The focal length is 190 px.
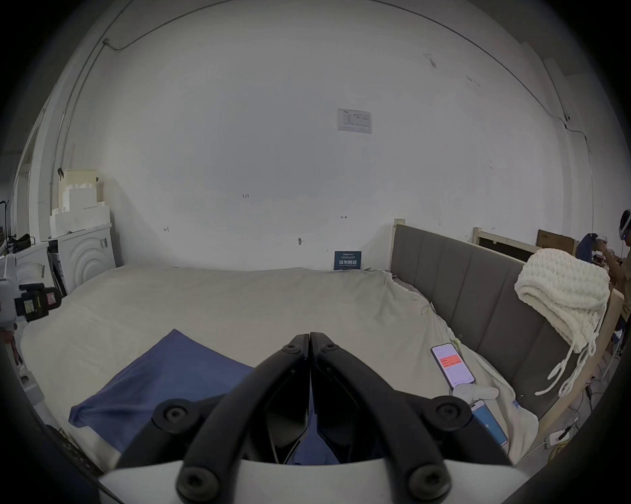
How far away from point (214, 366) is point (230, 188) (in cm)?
100.9

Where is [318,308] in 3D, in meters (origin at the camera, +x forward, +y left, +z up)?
(0.726, -0.011, -0.222)

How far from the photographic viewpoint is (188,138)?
960 mm

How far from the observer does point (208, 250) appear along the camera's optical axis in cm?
115.6

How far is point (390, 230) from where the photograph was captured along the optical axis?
3.942ft

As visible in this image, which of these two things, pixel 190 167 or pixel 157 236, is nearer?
pixel 190 167

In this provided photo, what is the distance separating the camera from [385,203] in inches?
45.62

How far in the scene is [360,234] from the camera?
3.933 ft

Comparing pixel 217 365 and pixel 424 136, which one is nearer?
pixel 217 365

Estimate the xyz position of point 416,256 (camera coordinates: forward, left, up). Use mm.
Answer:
(837, -485, -21)

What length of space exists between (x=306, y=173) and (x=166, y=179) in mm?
997

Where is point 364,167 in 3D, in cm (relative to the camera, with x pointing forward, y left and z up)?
(109.9, -30.9, 52.8)

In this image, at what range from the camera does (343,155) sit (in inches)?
42.31

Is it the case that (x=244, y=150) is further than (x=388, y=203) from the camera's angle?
No

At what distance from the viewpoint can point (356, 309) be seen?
71.4cm

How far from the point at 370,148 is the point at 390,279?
31.79 inches

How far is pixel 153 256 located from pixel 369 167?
168.8cm

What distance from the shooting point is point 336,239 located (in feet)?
3.928

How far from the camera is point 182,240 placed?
1127 millimetres

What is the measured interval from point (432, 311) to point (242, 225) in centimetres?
111.0

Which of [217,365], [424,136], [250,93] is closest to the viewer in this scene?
[217,365]

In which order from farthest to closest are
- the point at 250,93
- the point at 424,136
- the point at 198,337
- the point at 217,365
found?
the point at 424,136 > the point at 250,93 > the point at 198,337 > the point at 217,365

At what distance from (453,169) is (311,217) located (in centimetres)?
114.6
